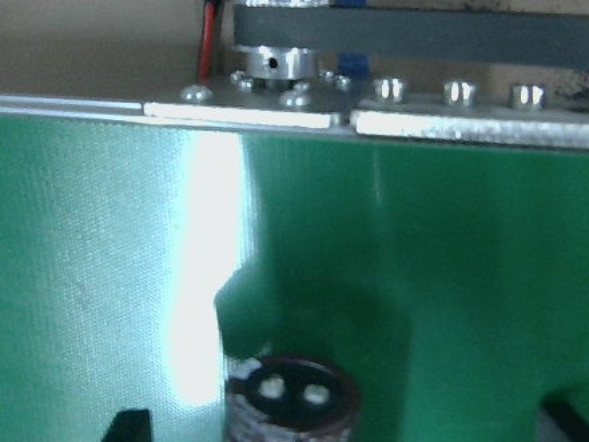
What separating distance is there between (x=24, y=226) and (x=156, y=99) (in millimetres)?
51

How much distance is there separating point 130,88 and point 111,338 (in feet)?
0.308

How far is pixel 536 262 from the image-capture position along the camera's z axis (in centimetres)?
12.8

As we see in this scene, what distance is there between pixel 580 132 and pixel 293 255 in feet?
0.216

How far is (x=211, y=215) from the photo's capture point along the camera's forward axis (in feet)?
0.475

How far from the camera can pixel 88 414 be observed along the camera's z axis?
17.5 cm

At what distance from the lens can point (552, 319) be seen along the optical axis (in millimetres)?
132

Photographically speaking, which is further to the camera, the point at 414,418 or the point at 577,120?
the point at 414,418

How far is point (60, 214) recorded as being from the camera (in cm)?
15.8

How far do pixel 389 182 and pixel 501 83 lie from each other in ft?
0.238

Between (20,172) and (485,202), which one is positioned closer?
(485,202)

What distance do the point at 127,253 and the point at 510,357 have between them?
0.094 meters

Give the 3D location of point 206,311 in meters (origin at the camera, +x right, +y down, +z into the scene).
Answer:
(-0.022, 0.022, 0.154)

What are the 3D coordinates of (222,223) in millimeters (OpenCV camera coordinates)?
(-17, 1, 145)

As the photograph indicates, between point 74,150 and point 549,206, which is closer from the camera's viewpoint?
point 549,206

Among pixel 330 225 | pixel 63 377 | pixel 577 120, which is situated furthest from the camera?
pixel 63 377

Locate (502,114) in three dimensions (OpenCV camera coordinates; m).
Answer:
(0.041, -0.021, 0.120)

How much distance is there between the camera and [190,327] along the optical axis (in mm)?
157

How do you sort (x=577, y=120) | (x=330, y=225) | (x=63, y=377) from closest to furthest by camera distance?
(x=577, y=120)
(x=330, y=225)
(x=63, y=377)

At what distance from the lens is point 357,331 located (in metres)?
0.145

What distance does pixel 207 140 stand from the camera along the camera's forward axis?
13.8cm

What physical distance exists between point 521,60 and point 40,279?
130mm

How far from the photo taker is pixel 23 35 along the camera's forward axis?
221 millimetres
